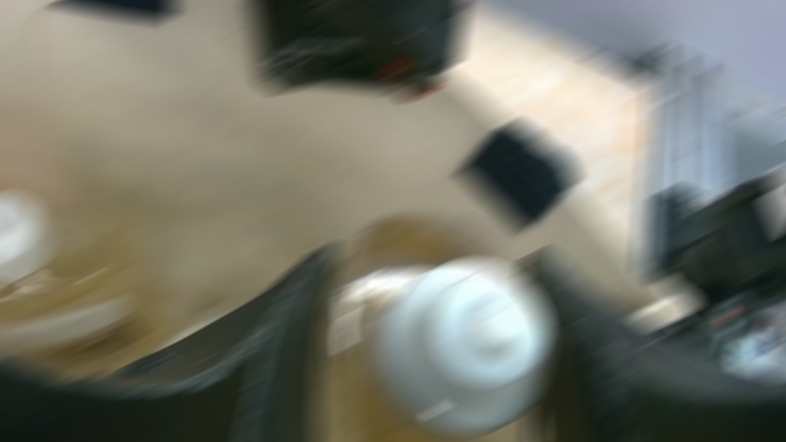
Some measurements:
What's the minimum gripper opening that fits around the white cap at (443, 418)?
About 1.3 inches, judging by the image.

